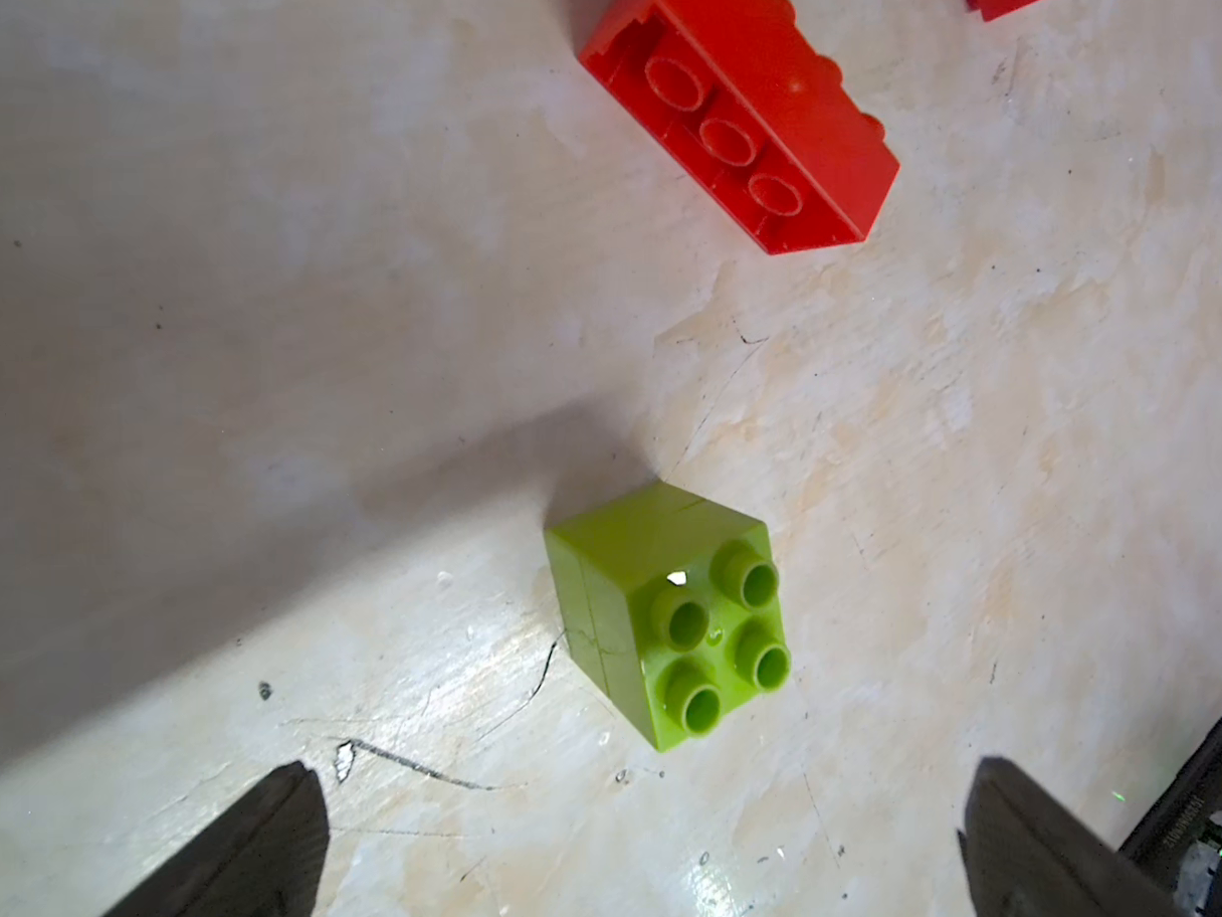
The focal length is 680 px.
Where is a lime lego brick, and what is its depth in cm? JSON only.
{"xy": [662, 564], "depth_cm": 12.1}
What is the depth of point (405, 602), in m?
0.135
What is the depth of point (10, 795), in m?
0.107
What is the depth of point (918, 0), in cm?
18.9
